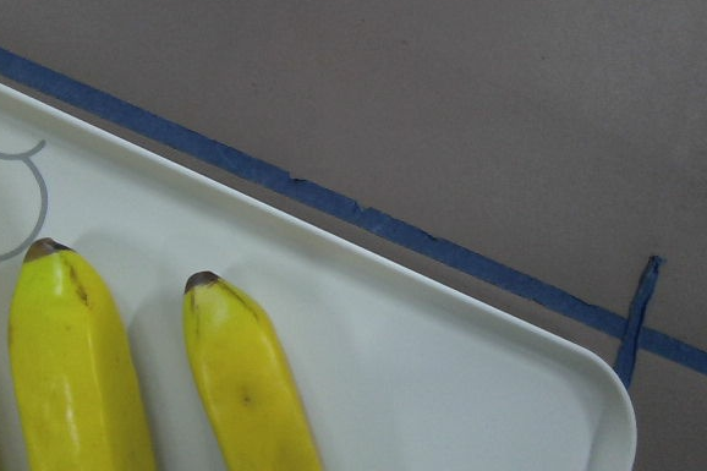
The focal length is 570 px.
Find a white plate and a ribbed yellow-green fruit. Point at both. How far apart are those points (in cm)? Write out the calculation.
White plate: at (420, 378), depth ≈ 22.7 cm
Ribbed yellow-green fruit: at (244, 378), depth ≈ 19.0 cm
Difference in the image plane ≈ 6.7 cm
Depth difference = 22.7 - 19.0 = 3.7 cm
Straight-line distance = sqrt(difference in the image plane^2 + depth difference^2) = sqrt(6.7^2 + 3.7^2) = 7.7 cm
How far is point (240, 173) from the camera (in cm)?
23.2
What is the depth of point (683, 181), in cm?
26.8
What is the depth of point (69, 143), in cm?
22.0
